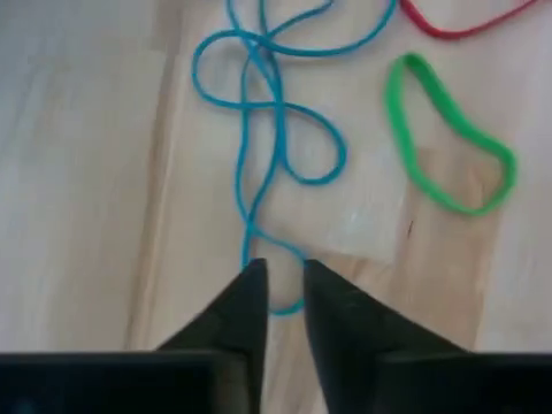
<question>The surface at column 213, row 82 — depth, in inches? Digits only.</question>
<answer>5.7</answer>
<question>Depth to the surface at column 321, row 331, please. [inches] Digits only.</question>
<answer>3.3</answer>
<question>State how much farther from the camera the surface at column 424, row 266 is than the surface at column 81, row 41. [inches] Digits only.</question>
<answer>0.9</answer>
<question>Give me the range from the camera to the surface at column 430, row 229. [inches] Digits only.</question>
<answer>6.3</answer>
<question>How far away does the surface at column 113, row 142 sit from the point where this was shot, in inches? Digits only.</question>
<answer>5.5</answer>
